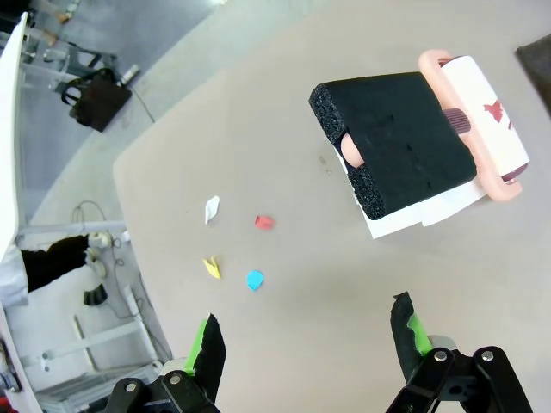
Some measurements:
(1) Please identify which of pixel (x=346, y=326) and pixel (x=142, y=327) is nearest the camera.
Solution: Pixel (x=346, y=326)
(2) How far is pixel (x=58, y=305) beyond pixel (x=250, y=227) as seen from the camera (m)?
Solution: 1.78m
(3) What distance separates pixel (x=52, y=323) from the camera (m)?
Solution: 2.19m
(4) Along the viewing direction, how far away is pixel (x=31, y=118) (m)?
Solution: 2.53m
